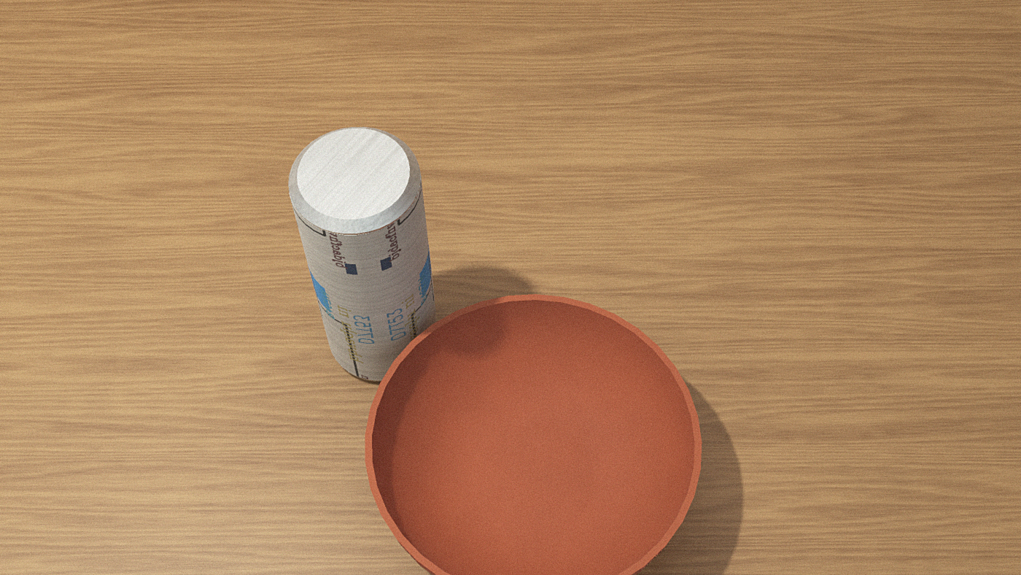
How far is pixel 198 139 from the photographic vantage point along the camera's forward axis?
27.22 inches

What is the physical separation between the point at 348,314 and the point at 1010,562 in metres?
0.310

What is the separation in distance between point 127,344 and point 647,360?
252 millimetres

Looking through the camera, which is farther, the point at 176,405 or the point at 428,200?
the point at 428,200

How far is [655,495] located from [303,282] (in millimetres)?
208

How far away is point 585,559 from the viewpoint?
21.99 inches

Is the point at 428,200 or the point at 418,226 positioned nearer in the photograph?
the point at 418,226

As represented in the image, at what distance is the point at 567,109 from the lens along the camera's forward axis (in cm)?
70.0

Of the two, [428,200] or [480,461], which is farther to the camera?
[428,200]

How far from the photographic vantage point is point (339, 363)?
24.17 inches

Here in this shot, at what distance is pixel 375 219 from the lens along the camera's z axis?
503mm

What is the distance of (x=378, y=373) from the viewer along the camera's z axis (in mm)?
603

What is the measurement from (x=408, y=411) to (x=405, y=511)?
48 millimetres

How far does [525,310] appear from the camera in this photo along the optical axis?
589 millimetres

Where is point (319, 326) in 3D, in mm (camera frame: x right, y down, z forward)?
(-93, 19, 631)

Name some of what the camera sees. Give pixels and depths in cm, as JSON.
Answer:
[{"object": "can", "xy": [365, 244], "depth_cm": 51.0}]

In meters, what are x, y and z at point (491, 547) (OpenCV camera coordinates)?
(-0.009, 0.114, 0.566)

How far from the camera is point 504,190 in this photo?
67.2 cm
